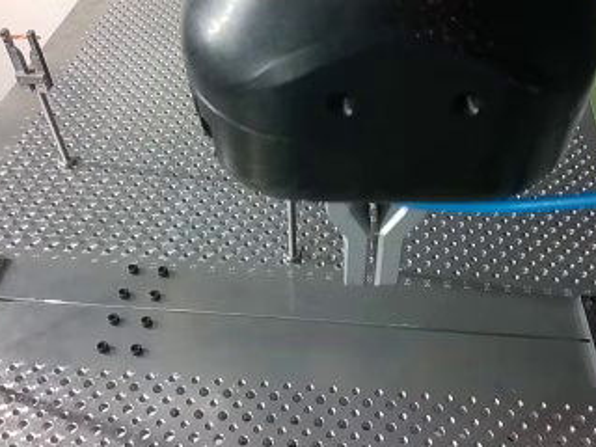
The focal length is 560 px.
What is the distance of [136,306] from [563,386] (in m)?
0.402

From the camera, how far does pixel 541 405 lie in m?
0.480

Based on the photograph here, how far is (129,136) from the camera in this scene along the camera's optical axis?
732 mm

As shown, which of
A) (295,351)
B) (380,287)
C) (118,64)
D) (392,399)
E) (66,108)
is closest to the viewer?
(392,399)

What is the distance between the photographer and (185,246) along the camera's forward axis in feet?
1.984

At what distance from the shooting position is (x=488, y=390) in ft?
1.601

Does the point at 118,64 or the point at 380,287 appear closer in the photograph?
the point at 380,287

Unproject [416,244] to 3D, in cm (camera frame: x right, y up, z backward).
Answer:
(12.8, -2.3, -60.7)

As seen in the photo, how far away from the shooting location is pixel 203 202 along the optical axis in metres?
0.652

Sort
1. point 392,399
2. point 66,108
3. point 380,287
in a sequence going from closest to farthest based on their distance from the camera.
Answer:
point 392,399, point 380,287, point 66,108

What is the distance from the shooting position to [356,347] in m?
0.521

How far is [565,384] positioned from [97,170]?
55.5cm

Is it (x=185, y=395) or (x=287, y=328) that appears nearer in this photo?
(x=185, y=395)

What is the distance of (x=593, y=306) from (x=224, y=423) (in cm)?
37.0

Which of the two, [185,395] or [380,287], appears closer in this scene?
[185,395]

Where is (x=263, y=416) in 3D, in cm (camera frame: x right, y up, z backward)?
(-2.9, -16.3, -47.5)

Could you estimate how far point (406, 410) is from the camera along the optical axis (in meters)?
0.476

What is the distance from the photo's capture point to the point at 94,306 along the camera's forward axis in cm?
55.5

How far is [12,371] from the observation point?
19.96 inches

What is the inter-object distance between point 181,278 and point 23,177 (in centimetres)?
25.2

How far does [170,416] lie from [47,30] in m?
0.734

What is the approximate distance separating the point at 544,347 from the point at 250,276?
0.293 meters

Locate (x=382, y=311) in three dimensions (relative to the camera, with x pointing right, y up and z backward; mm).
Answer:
(83, -87, -548)
